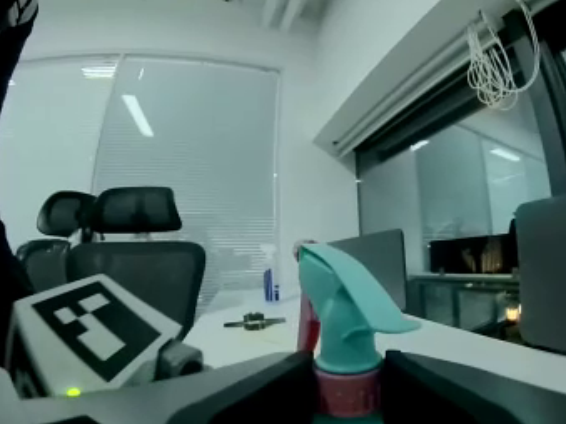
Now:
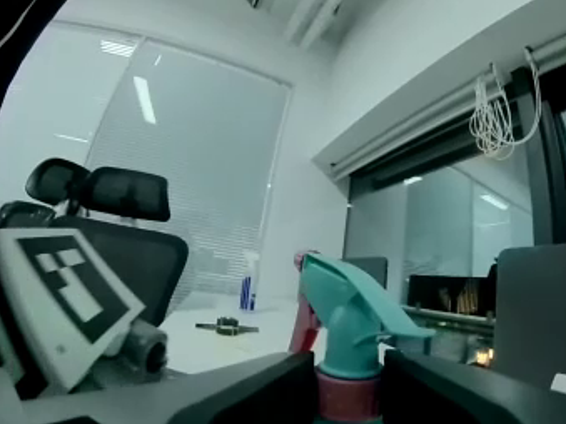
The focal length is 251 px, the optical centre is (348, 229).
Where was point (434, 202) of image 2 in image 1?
[445, 164]
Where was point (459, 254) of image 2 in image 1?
[478, 212]
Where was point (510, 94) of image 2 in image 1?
[504, 40]
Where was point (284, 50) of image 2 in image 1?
[265, 37]
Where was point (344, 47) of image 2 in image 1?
[326, 21]
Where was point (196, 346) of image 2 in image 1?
[225, 345]
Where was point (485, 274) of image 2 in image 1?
[505, 230]
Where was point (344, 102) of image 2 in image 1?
[335, 77]
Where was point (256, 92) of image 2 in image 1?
[245, 84]
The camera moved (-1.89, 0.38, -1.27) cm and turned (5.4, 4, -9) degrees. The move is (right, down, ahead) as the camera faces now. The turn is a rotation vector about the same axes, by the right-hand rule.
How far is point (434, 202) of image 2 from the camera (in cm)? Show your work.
In image 1: (445, 164)
Lens distortion: small
Corrected for the turn = (445, 164) rotated by (-5.4, -4, 9) degrees = (431, 204)
Parallax in x = 431 - 434 = -3 px, too small to triangulate
Depth ≈ 152.7 cm
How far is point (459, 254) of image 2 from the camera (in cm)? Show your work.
In image 1: (478, 212)
Lens distortion: too large to triangulate
Depth ≈ 137.3 cm
